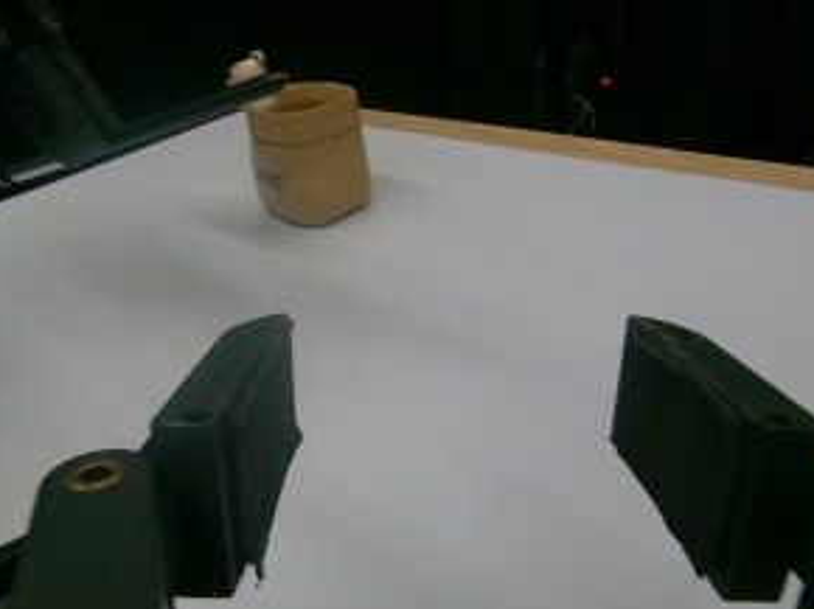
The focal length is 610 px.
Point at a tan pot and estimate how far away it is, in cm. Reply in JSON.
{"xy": [310, 169], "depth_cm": 38.7}
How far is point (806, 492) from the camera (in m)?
0.071
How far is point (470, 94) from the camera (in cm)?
154.4
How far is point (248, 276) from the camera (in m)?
0.365
